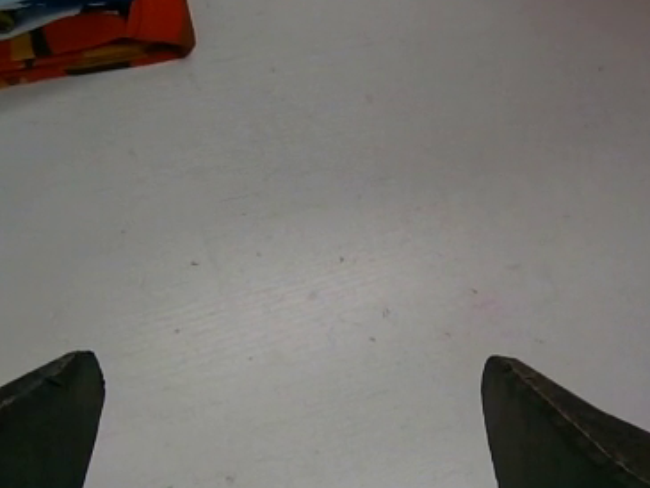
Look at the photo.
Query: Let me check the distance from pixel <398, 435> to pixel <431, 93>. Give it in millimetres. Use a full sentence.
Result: A straight line from pixel <398, 435> to pixel <431, 93> would be 242 millimetres long.
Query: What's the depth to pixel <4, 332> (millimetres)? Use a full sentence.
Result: From the lens, pixel <4, 332> is about 395 millimetres away.
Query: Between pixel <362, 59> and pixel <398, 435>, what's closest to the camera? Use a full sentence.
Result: Between pixel <362, 59> and pixel <398, 435>, the one that comes first in depth is pixel <398, 435>.
